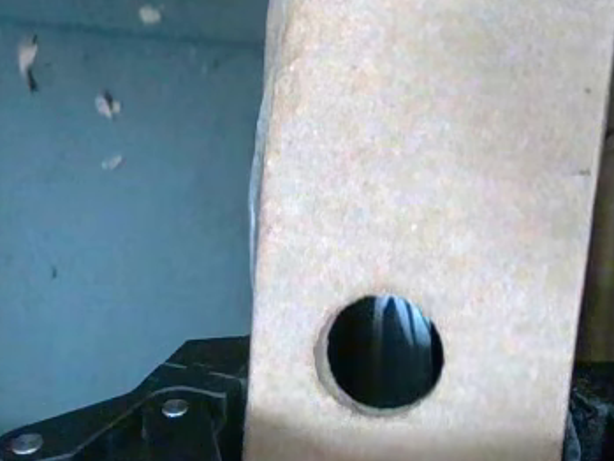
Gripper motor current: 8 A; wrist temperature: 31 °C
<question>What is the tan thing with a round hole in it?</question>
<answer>It looks like a cardboard box or a piece of cardboard packaging.</answer>
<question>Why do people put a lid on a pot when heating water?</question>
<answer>A lid keeps the heat in, so the water boils faster.</answer>
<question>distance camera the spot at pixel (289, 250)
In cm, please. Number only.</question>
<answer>11.4</answer>
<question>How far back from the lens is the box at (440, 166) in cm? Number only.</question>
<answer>11.3</answer>
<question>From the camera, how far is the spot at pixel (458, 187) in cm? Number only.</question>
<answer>11.3</answer>
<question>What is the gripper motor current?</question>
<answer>8 A</answer>
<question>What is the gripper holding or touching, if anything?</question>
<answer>Possibly the tan cardboard-like object</answer>
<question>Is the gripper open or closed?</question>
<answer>It looks at least partly open, with its dark parts on either side of something.</answer>
